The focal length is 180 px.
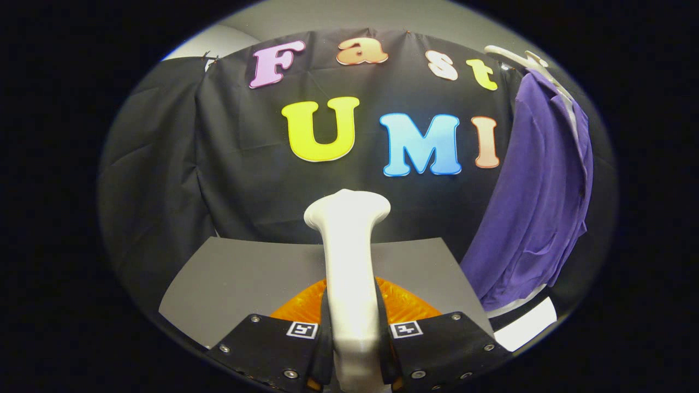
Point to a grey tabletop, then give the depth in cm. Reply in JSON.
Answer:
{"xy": [246, 278], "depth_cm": 22.8}

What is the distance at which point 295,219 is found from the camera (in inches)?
28.09

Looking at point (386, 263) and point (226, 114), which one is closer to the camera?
point (386, 263)

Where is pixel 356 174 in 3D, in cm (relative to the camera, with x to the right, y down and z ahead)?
(0.9, -13.4, 70.4)

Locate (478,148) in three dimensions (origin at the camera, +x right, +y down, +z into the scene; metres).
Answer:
(0.601, -0.308, 0.673)

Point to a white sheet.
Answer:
(527, 327)

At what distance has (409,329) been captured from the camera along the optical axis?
60 mm

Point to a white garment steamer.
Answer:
[350, 262]

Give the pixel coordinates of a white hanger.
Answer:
[517,60]

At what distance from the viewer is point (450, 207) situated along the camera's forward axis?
774 millimetres

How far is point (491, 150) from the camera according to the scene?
0.68m

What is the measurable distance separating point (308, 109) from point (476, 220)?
40.22 inches

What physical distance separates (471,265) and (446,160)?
58.2cm

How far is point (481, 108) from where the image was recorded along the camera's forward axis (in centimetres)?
58.8

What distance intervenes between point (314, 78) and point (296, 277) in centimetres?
77.4

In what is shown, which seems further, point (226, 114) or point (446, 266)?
point (226, 114)

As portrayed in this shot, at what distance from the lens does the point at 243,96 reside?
1.600ft

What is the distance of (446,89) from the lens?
559 millimetres

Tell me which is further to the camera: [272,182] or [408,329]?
[272,182]

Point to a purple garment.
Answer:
(541, 202)

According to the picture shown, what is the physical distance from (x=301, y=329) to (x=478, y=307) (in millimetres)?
233

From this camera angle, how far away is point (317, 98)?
0.58m
